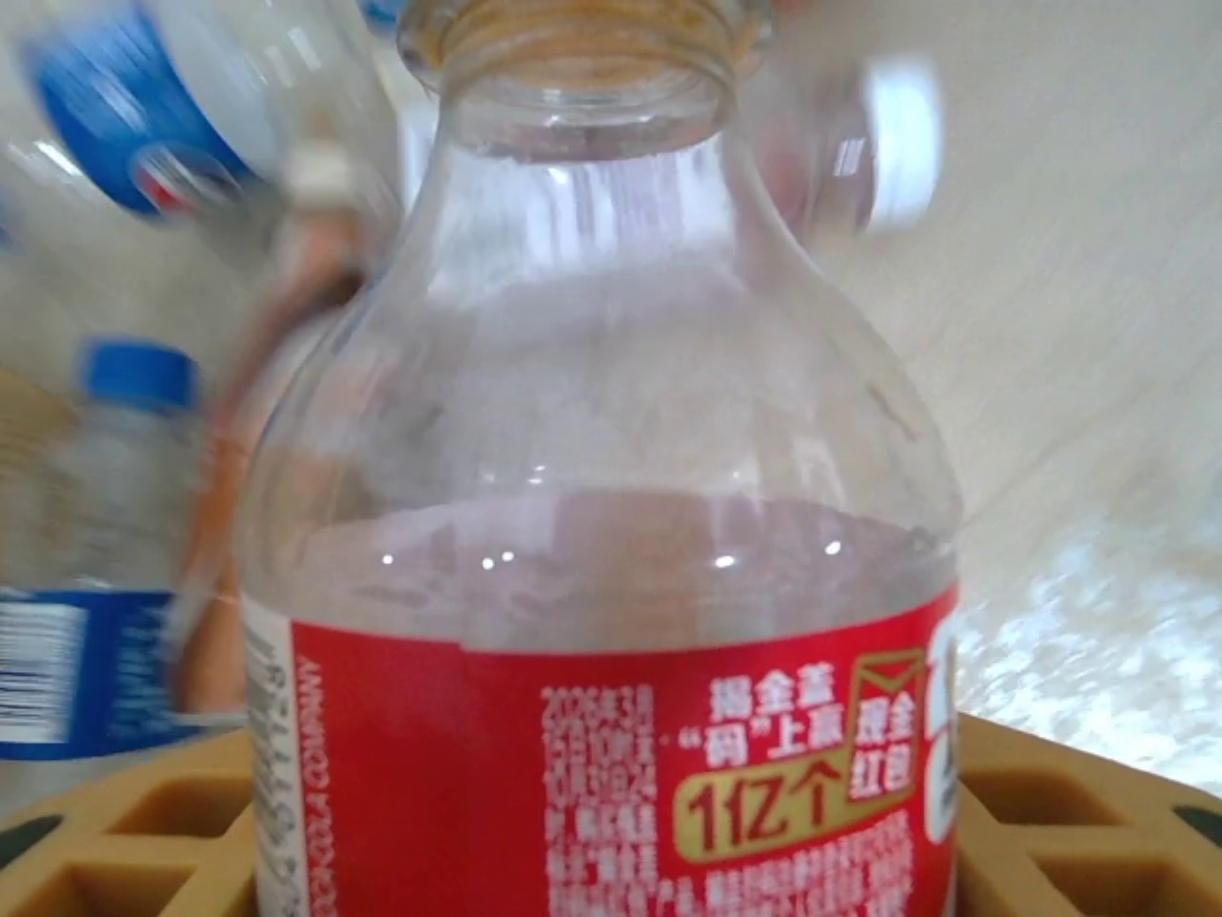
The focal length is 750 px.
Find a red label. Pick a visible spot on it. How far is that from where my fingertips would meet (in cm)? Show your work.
Where the fingertips would meet: at (609, 725), depth ≈ 9.4 cm
Red label: at (757, 778), depth ≈ 4.9 cm
Forward = object depth - fingertip depth = 4.9 - 9.4 = -4.5 cm
Right of the fingertips ≈ 0.9 cm
Down from the fingertips ≈ -1.3 cm
Total distance = √(forward² + right² + down²) = √((-4.5)² + 0.9² + (-1.3)²) = 4.8 cm
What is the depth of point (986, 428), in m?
0.214
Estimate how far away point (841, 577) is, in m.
0.055
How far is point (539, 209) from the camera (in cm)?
7.1
